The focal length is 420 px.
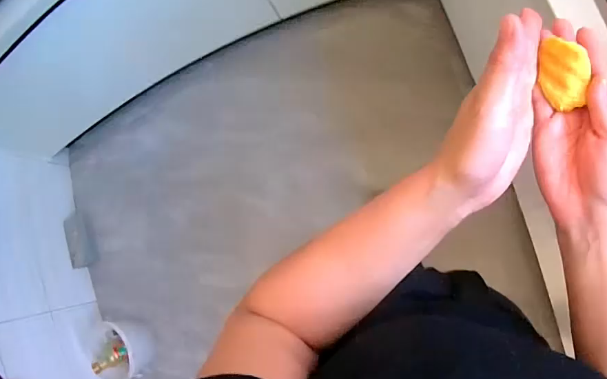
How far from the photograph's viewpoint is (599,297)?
0.255 m

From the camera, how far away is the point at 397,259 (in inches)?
10.96

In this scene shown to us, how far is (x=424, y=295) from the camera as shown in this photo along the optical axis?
0.355m

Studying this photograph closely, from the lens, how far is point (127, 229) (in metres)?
1.585

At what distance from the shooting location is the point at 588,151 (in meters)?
0.244

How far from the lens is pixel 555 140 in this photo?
26.9 centimetres

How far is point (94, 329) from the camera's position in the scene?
1410 mm

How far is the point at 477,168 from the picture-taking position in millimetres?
217

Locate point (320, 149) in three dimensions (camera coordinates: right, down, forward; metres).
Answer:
(0.054, -0.131, 1.403)

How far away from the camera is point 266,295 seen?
0.328 metres

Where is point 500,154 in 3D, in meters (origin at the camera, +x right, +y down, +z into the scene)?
(0.108, -0.023, 0.218)

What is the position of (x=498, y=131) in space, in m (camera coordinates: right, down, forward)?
(0.103, -0.034, 0.210)
